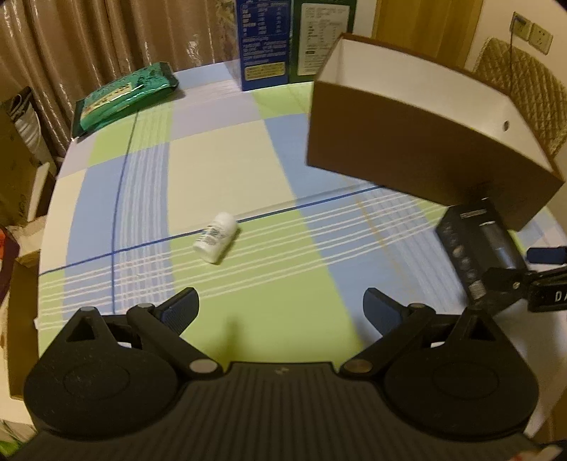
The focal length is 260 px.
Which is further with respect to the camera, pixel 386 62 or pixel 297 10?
pixel 386 62

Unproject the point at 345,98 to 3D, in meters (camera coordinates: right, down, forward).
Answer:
(0.063, -0.125, 0.231)

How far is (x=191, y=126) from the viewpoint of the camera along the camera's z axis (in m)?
0.38

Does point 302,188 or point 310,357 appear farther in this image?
point 302,188

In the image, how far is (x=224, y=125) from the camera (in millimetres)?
373

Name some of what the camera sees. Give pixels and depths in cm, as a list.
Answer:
- small white bottle (216,236): 24.1 cm
- green packet (124,95): 36.8 cm

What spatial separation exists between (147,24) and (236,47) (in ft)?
3.24

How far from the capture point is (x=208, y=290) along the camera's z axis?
0.23 metres

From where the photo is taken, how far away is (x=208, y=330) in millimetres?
213

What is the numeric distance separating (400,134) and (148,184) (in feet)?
1.00

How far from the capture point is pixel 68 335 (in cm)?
6.1

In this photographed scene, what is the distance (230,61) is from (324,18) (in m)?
0.21

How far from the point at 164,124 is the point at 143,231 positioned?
0.21 m

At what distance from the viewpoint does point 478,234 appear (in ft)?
0.72

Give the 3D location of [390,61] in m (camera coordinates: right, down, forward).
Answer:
(0.192, -0.289, 0.368)

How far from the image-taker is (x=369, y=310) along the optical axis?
0.411 ft

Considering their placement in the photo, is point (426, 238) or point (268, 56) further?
point (268, 56)

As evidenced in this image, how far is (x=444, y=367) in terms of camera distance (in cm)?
5.1
